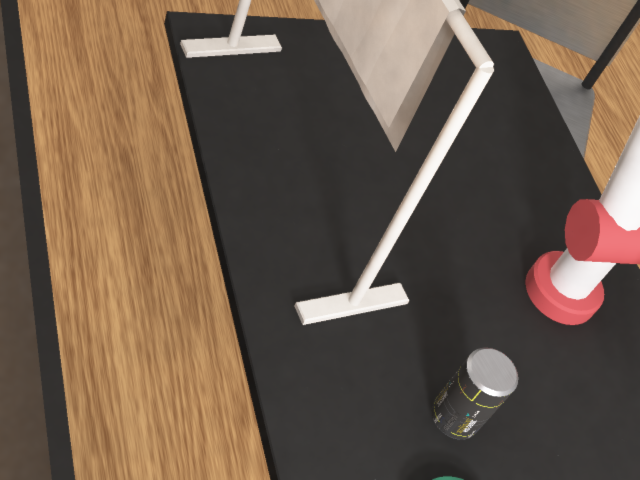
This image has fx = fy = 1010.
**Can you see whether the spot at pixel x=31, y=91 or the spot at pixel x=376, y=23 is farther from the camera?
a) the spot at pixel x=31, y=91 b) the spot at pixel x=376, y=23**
a)

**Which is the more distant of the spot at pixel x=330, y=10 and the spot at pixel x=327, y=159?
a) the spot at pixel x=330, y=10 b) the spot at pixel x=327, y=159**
b)

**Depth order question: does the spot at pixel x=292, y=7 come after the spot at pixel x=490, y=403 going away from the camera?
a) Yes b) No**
a)

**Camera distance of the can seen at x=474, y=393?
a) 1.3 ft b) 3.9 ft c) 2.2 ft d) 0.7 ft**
b)

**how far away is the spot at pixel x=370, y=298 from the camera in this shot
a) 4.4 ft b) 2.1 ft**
a)

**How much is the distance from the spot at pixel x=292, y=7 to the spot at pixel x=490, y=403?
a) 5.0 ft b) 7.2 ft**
b)

